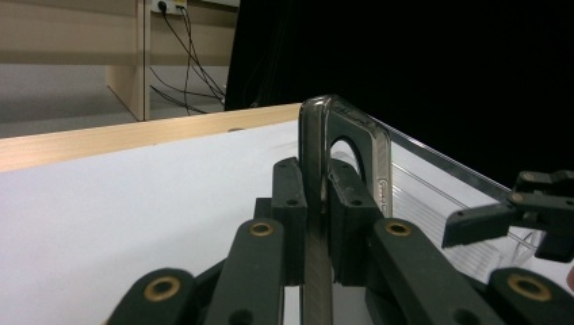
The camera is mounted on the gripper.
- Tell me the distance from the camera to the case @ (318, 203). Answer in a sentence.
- Looking through the camera, the case @ (318, 203) is about 9.6 cm away.
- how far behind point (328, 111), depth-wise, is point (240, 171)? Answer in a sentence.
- Point (240, 171) sits deeper in the scene than point (328, 111), by 24.8 cm.
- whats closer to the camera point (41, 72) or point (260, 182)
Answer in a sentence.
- Of point (41, 72) and point (260, 182), the one in front from the camera's view is point (260, 182).
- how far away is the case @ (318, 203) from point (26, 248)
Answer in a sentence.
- In the real scene, point (26, 248) and the case @ (318, 203) are separated by 23.7 cm, point to point.
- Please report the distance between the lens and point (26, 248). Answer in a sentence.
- The distance between the lens and point (26, 248) is 21.3 cm.
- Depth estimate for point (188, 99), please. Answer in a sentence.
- Point (188, 99) has a depth from the camera of 199.6 cm.
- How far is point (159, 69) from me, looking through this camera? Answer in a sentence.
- From where the picture was taken, point (159, 69) is about 200.0 cm away.
